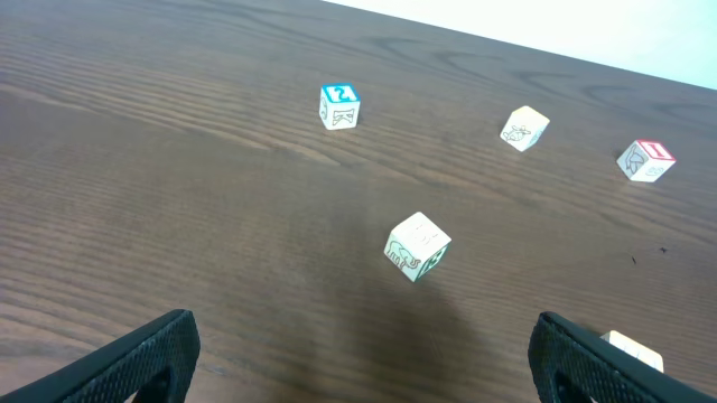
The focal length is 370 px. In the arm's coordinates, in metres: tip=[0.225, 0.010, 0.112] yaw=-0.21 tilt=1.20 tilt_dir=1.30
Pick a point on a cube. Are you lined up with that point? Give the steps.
Cube: pixel (417, 245)
Spot straight below the gripper: below the image
Gap right in the image ≈ 0.052 m
Gap up in the image ≈ 0.098 m
Image right, in the arm's axes = (cos(yaw), sin(yaw)) = (cos(-0.21), sin(-0.21)) = (0.978, -0.208)
Image up, in the arm's axes = (-sin(yaw), cos(yaw)) = (0.208, 0.978)
Move = gap right × image right + gap up × image up = 0.052 × (0.978, -0.208) + 0.098 × (0.208, 0.978) = (0.071, 0.085) m
Target = tip + move = (0.225, 0.010) + (0.071, 0.085) = (0.296, 0.095) m
Length of the move = √(0.071² + 0.085²) = 0.111 m
Lined up (within 0.02 m)? 0.111 ≥ 0.02, so no
